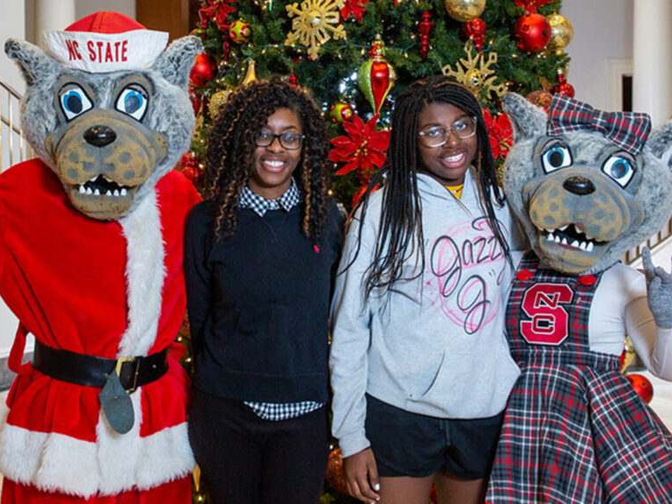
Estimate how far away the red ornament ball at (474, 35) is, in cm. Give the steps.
Opposite edges: (479, 17), (479, 51)
True span ≈ 11.3 cm
Span in pixels = 51 - 17 = 34 px
Focal length ≈ 760 px
Depth = focal length × true span / span in pixels = 760 × 11.3 / 34 = 252.6 cm
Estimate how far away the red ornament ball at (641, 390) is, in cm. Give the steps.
Opposite edges: (629, 373), (650, 401)
True span ≈ 13.1 cm
Span in pixels = √((650 - 629)² + (401 - 373)²) = 35 px
Depth = focal length × true span / span in pixels = 760 × 13.1 / 35 = 284.5 cm
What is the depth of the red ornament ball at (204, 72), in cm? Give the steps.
Opposite edges: (208, 54), (195, 87)
True span ≈ 13.0 cm
Span in pixels = √((208 - 195)² + (87 - 54)²) = 35 px
Depth = focal length × true span / span in pixels = 760 × 13.0 / 35 = 282.3 cm
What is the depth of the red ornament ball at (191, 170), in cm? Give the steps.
Opposite edges: (181, 158), (201, 175)
True span ≈ 9.1 cm
Span in pixels = √((201 - 181)² + (175 - 158)²) = 26 px
Depth = focal length × true span / span in pixels = 760 × 9.1 / 26 = 266.0 cm
